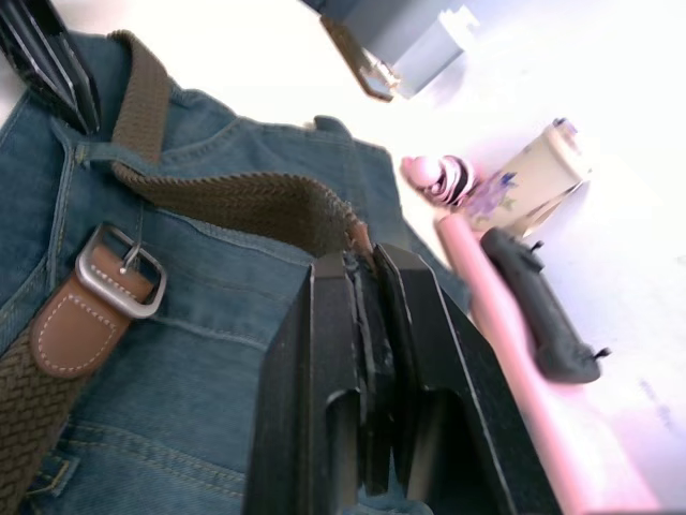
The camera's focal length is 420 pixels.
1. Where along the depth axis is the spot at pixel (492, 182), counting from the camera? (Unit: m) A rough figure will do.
Estimated at 0.60 meters.
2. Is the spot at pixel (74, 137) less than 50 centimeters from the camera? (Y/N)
Y
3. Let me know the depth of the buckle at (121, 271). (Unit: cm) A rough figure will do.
It's about 20 centimeters away.
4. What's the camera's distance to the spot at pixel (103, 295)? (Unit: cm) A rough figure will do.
Approximately 18 centimeters.
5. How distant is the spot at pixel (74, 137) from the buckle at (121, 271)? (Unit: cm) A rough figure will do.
I'd say 9 centimeters.
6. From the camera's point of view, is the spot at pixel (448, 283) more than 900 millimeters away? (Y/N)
N
